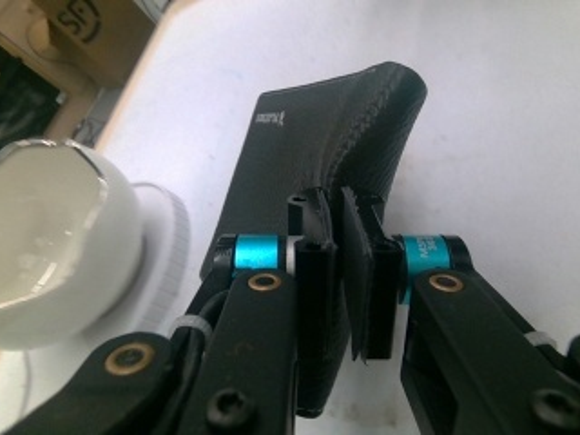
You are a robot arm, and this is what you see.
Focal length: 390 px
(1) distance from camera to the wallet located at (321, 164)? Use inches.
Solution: Maybe 5.5 in.
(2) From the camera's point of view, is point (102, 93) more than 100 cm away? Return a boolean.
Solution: True
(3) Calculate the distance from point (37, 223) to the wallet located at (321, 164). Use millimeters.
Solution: That's roughly 271 mm.
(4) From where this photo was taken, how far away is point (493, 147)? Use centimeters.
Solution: It's 19.5 cm away.
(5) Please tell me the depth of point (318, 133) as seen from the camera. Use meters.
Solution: 0.158 m.
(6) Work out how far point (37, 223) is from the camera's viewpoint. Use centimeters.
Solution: Around 31.0 cm.
